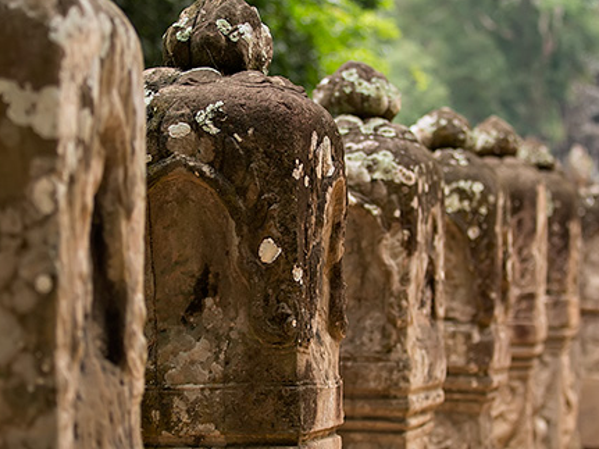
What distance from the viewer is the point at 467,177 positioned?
19.0 feet

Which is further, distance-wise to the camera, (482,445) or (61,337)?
(482,445)

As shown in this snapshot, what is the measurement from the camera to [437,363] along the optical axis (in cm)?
443

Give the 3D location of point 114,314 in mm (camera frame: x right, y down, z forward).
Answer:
(-264, 129, 2200)

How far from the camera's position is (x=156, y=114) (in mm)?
3156

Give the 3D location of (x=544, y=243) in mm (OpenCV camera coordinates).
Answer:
(1141, 91, 7249)

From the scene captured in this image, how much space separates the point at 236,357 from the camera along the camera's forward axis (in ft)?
10.4

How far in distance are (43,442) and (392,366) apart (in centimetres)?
223

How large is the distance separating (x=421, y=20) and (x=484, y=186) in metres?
41.3

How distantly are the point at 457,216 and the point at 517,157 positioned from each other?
1.72 meters

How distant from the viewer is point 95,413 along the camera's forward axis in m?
2.09

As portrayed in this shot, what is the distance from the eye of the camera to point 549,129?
1842 inches

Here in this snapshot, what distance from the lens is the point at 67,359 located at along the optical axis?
6.52 feet

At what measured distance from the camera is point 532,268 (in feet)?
23.2

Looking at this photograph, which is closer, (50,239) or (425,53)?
(50,239)

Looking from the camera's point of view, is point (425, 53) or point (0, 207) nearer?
point (0, 207)

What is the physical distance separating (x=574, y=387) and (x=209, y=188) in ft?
21.0

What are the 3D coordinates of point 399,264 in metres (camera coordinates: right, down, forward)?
(0.27, 0.11, 4.19)

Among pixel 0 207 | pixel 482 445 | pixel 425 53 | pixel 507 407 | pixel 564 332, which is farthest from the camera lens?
pixel 425 53

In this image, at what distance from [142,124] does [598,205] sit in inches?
365

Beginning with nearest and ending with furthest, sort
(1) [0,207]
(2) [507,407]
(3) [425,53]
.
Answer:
(1) [0,207] < (2) [507,407] < (3) [425,53]

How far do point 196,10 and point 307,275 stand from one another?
2.22 feet

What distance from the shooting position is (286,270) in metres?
3.12
